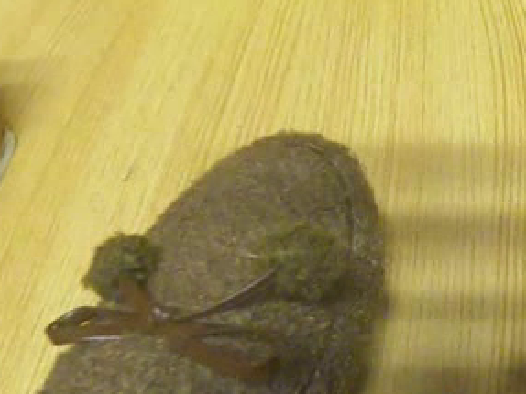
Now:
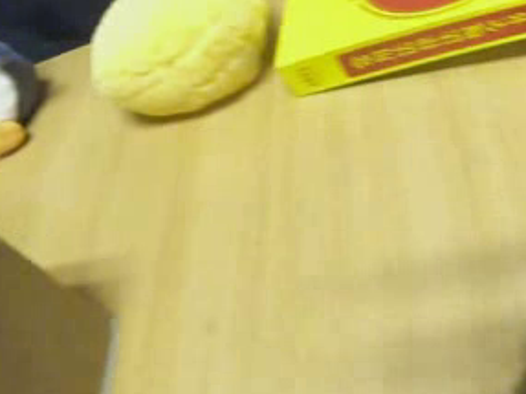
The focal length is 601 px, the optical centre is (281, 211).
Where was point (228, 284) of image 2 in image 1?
[169, 122]
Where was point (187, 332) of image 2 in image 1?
[96, 173]
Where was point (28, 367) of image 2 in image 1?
out of view
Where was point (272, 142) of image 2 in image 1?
out of view
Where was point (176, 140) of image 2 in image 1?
out of view
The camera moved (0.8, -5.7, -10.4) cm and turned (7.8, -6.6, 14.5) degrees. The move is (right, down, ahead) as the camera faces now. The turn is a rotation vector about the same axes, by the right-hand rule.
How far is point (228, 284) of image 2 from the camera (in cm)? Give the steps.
In image 1: (169, 122)
Lens distortion: too large to triangulate
Depth by eye: about 40.2 cm
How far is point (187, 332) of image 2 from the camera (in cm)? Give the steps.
In image 1: (96, 173)
Lens distortion: too large to triangulate
Depth by eye: about 38.9 cm
